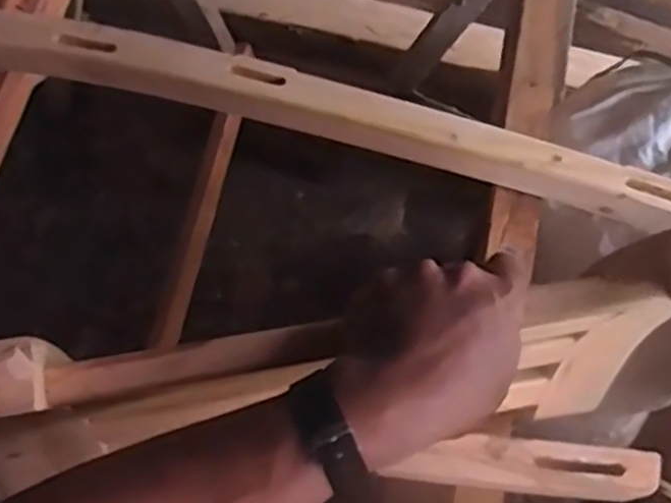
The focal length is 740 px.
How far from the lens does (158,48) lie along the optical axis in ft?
2.659

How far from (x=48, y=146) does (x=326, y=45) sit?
0.712 m

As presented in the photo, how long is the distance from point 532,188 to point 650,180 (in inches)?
4.54

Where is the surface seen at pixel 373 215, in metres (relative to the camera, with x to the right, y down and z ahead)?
(0.083, -0.082, 1.687)

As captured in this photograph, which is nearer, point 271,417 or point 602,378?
point 271,417

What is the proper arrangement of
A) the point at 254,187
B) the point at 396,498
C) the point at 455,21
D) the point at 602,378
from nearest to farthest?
the point at 602,378 → the point at 455,21 → the point at 396,498 → the point at 254,187

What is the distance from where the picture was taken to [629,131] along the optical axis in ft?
3.140

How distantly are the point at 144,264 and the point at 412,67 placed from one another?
2.486 feet

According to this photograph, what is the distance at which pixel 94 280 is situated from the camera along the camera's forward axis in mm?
1605

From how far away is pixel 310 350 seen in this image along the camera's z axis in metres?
0.417

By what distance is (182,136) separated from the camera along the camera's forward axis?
5.771 feet

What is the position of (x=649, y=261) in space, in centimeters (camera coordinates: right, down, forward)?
(18.9, 0.6, 46.3)

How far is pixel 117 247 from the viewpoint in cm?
166.6

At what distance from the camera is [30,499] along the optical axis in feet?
1.184

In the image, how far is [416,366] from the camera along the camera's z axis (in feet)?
1.240

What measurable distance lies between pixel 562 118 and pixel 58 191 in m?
1.165

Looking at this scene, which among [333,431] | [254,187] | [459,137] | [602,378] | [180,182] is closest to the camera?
[333,431]

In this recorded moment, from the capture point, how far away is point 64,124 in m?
1.740

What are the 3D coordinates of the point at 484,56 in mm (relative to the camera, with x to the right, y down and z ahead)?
(277, -366, 1416)

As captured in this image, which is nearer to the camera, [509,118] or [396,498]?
[509,118]

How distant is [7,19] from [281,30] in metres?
0.770

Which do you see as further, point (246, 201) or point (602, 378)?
point (246, 201)

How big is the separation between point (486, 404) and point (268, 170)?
119.0 cm
